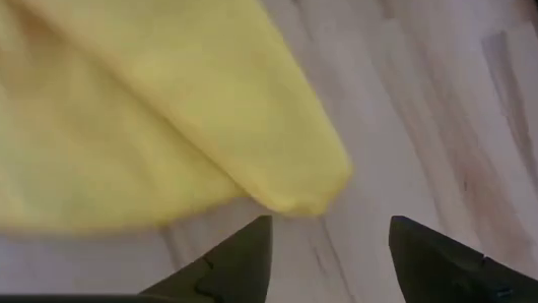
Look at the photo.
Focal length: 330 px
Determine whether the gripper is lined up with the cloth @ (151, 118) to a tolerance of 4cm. No.
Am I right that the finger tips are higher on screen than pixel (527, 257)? Yes.
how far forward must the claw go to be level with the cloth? 4.7cm.
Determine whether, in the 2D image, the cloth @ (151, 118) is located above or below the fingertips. Above.
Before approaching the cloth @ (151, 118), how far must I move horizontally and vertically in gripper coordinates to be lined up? 7.6cm left; 2.7cm up.
